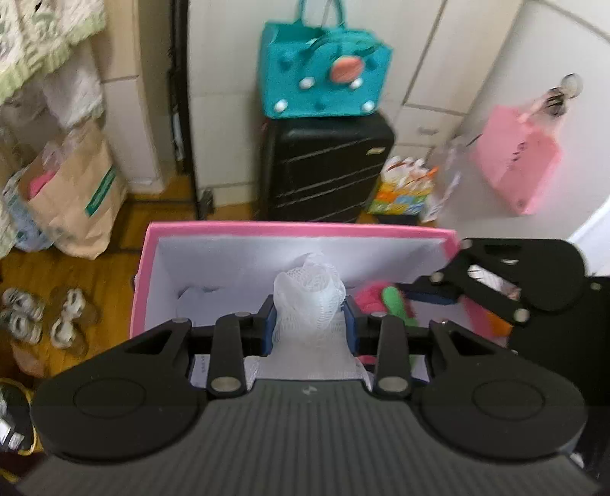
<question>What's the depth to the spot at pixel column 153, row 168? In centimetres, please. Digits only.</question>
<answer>96.0</answer>
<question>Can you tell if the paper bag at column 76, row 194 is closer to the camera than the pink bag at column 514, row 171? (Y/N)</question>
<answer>Y</answer>
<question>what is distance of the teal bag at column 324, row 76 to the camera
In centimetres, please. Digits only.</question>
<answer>56.4</answer>
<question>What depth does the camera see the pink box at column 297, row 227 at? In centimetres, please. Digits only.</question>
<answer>16.5</answer>
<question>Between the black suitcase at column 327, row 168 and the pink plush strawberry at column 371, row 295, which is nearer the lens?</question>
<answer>pink plush strawberry</answer>
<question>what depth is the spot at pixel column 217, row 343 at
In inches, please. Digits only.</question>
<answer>3.1</answer>
